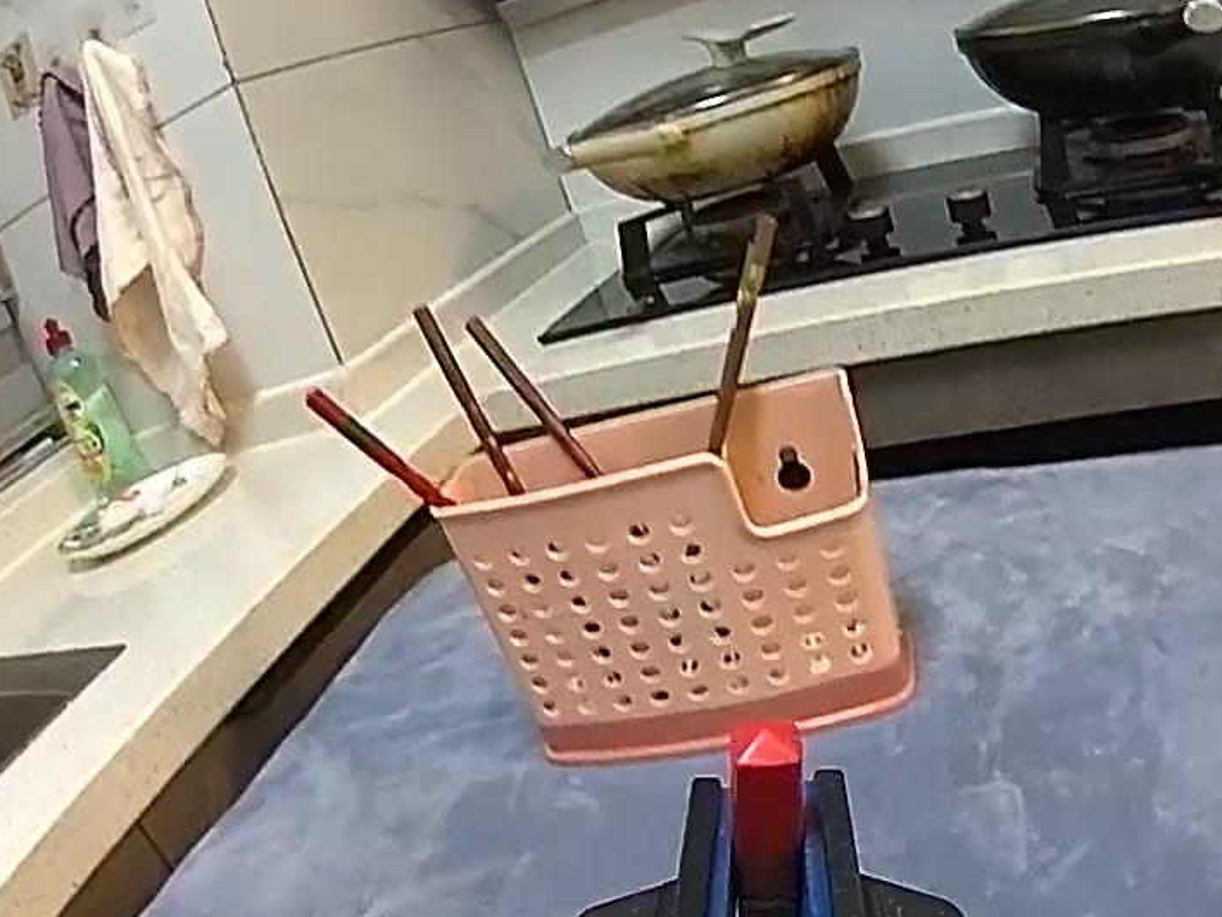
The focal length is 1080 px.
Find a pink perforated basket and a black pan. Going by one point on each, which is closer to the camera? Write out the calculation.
Pink perforated basket: pixel (673, 600), depth ≈ 46.2 cm
Black pan: pixel (1086, 47), depth ≈ 84.0 cm
Comparison: 46.2 < 84.0
Closer to the camera: pink perforated basket
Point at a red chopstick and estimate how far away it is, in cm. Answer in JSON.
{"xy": [423, 484], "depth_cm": 45.3}
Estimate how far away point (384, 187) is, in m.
1.056
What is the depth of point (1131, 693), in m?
0.452
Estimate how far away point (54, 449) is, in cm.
109.0
